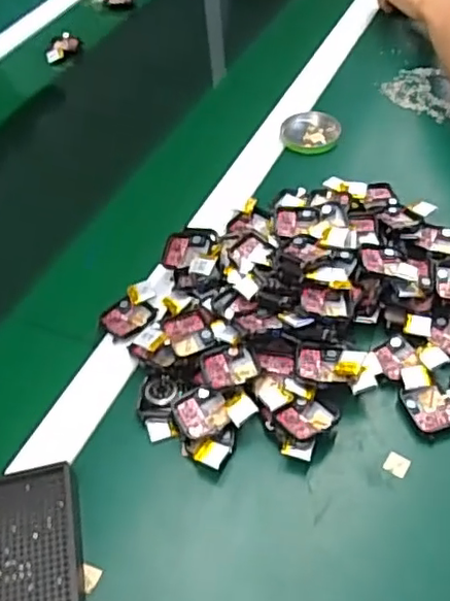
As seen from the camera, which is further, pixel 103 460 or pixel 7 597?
pixel 103 460

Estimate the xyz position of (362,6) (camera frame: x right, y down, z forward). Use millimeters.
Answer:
(201, -426, 914)

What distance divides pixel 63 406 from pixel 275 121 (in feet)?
1.365

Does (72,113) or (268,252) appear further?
(72,113)

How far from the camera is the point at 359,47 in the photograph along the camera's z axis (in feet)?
2.800

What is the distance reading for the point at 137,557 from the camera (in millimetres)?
419

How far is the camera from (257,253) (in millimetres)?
543

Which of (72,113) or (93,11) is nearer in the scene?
(93,11)

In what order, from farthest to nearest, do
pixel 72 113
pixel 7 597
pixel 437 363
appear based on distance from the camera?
pixel 72 113, pixel 437 363, pixel 7 597

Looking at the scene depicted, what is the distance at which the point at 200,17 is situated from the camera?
147.1 cm

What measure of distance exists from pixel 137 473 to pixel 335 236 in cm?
24.3

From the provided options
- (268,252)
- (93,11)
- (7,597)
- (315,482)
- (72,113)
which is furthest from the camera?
(72,113)

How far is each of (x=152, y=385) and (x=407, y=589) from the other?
9.13 inches

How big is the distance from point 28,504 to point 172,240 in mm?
253

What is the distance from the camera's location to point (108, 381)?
50.7 cm

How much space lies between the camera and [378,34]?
88.5cm

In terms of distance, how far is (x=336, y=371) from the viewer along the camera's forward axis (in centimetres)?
46.5

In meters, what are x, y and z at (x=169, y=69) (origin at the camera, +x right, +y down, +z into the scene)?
(-0.131, -0.547, 1.510)

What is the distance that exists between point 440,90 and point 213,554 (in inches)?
24.39

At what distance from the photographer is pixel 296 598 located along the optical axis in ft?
1.297

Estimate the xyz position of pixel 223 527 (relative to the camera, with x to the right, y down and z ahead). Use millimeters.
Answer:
(-1, 157, 431)

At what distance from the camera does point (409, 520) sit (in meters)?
0.420

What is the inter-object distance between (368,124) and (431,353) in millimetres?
339
